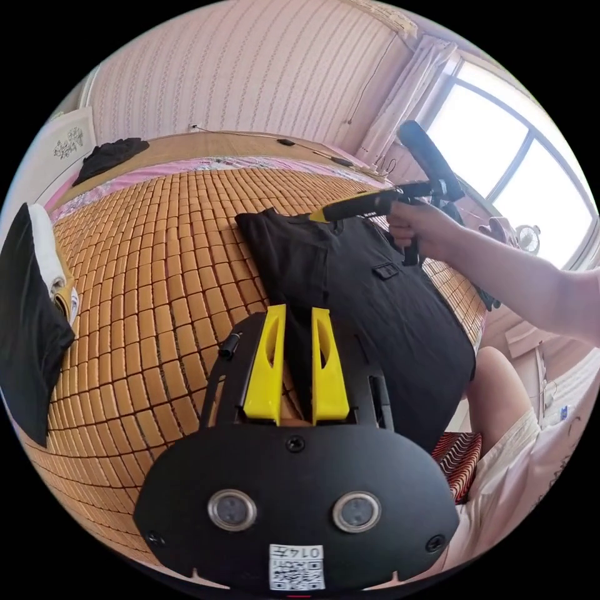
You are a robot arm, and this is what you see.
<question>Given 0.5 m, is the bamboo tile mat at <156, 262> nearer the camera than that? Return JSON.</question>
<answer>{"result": true}</answer>
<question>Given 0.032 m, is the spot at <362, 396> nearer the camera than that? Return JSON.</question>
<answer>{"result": false}</answer>
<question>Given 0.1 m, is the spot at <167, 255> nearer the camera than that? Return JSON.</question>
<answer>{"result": false}</answer>
